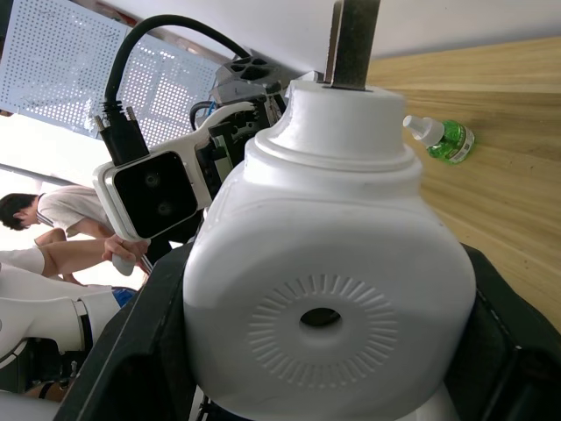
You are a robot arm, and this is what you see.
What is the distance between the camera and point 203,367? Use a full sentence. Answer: The depth at point 203,367 is 0.071 m.
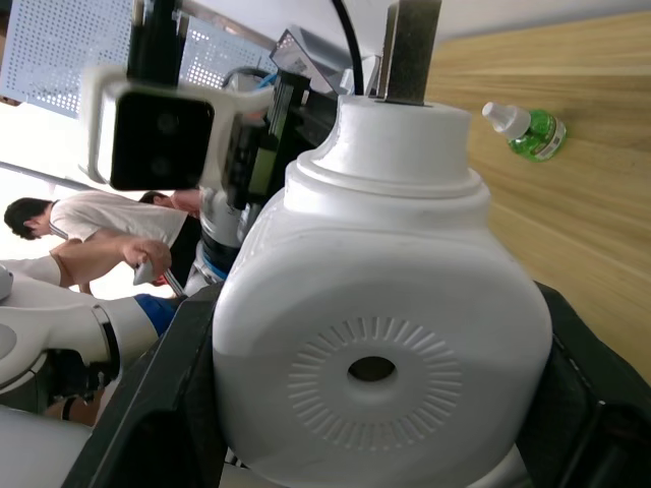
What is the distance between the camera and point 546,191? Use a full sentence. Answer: The depth at point 546,191 is 0.360 m.
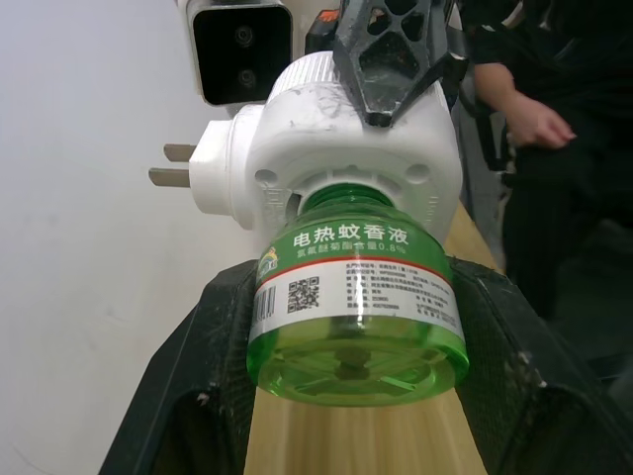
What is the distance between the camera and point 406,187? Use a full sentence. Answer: The depth at point 406,187 is 0.092 m.
